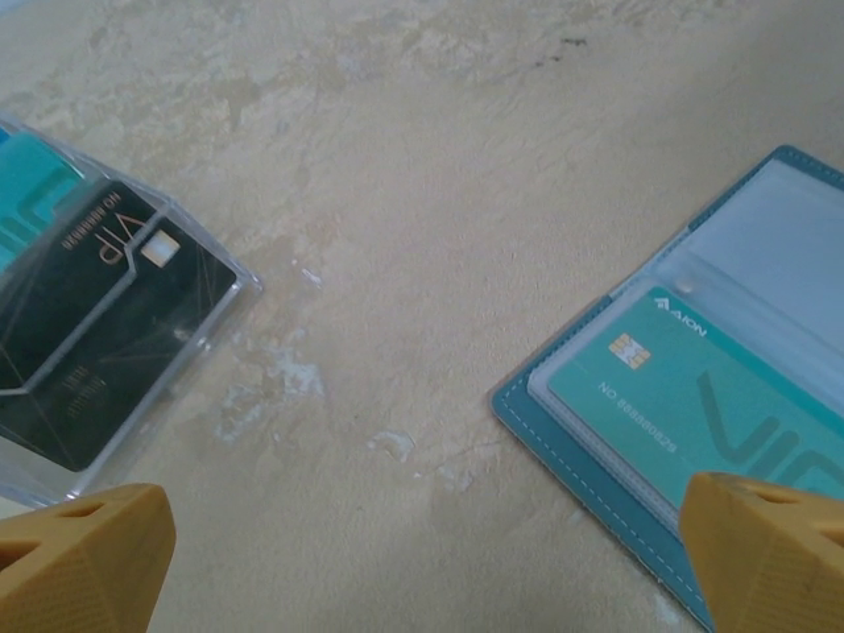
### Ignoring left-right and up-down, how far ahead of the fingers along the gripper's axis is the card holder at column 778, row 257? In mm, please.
98 millimeters.

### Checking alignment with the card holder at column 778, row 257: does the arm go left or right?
Right.

